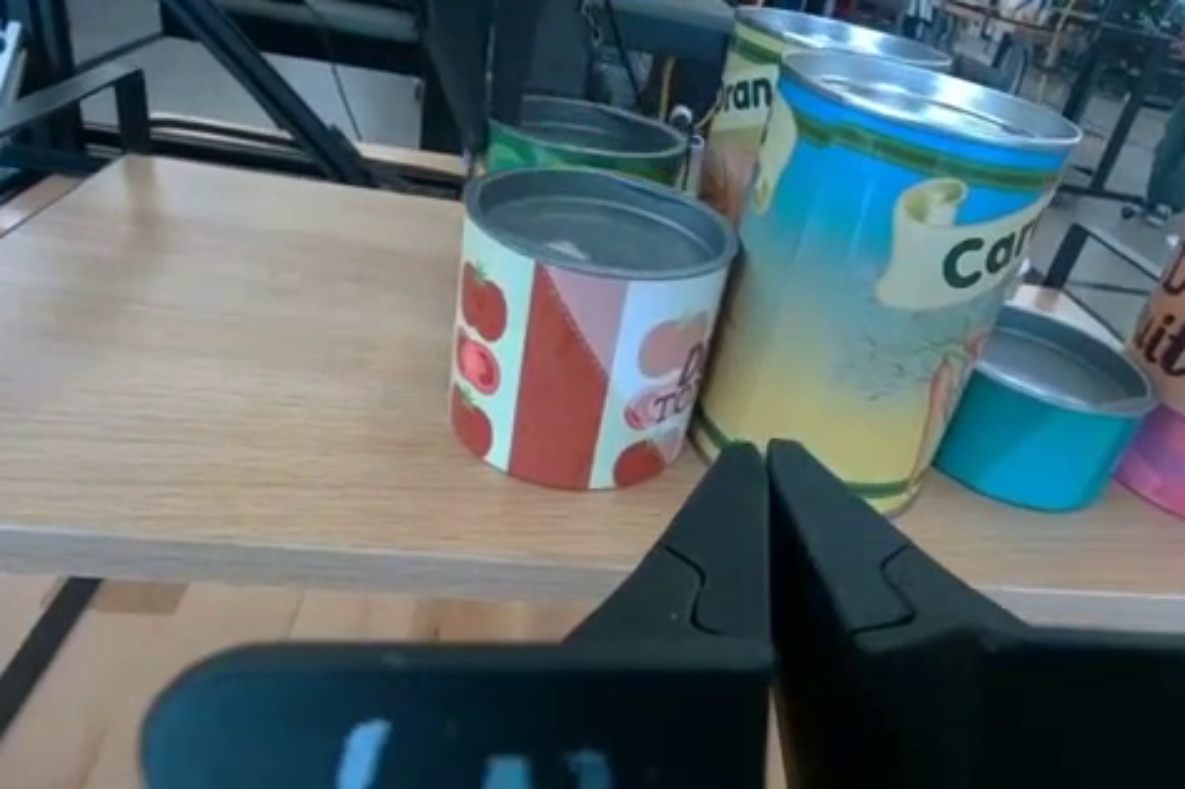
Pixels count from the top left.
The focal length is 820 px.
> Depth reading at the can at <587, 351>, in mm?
175 millimeters.
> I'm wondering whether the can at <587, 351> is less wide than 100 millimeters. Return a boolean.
True
